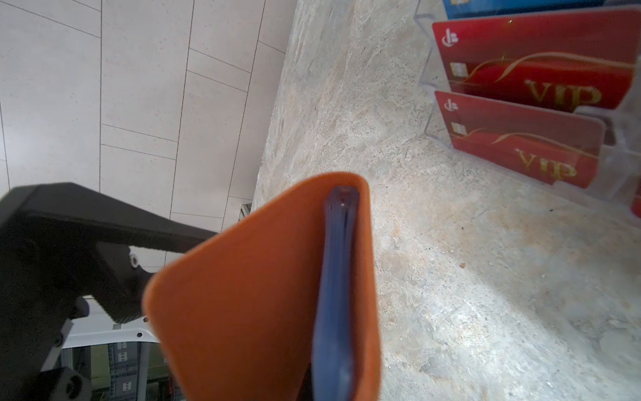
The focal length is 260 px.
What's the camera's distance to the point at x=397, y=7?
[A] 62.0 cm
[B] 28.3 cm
B
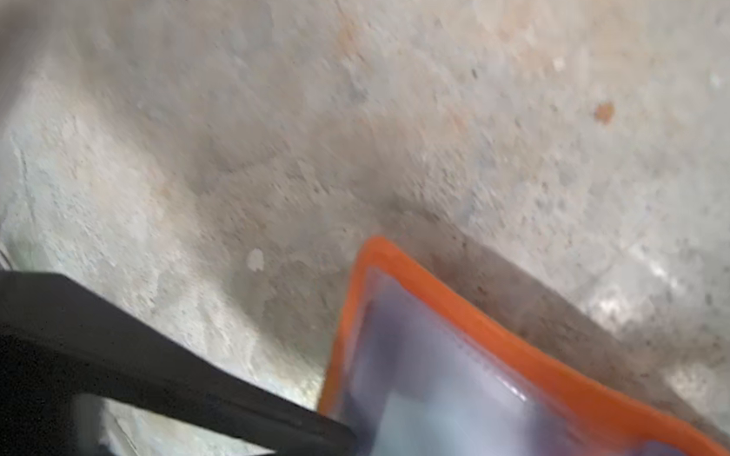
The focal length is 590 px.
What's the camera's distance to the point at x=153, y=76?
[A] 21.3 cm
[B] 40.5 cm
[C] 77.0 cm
A
